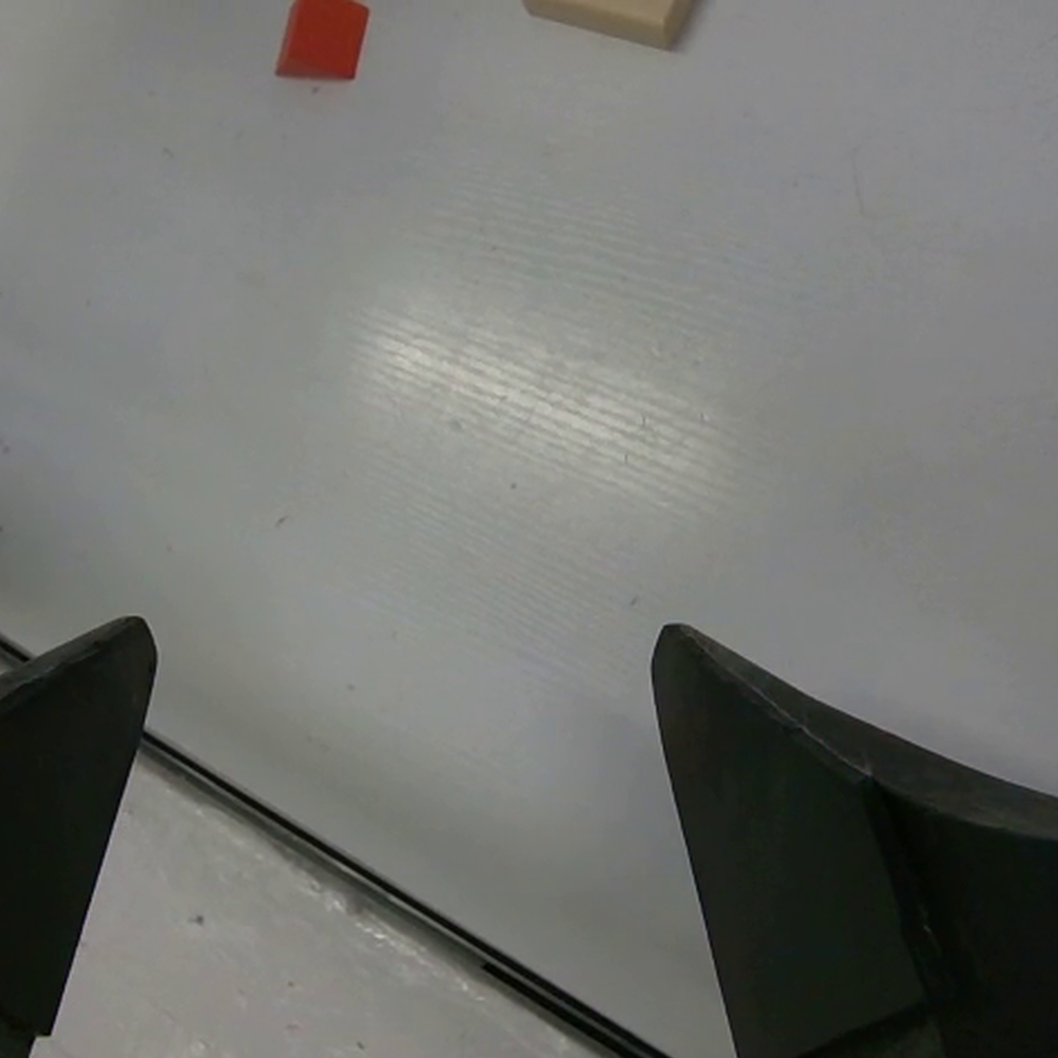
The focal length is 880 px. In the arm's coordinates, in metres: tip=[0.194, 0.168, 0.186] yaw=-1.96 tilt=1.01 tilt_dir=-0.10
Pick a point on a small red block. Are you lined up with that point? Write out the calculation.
Small red block: pixel (320, 39)
Spot straight below the gripper: (621, 618)
Offset right in the image ≈ -0.116 m
Offset up in the image ≈ 0.233 m
Image right, in the arm's axes = (cos(yaw), sin(yaw)) = (cos(-1.96), sin(-1.96)) = (-0.379, -0.925)
Image up, in the arm's axes = (-sin(yaw), cos(yaw)) = (0.925, -0.379)
Move = offset right · image right + offset up · image up = -0.116 · (-0.379, -0.925) + 0.233 · (0.925, -0.379) = (0.259, 0.019) m
New position = tip + move = (0.194, 0.168) + (0.259, 0.019) = (0.453, 0.187) m
Length of the move = √(0.259² + 0.019²) = 0.260 m
Lined up (within 0.02 m)? 0.260 ≥ 0.02, so no
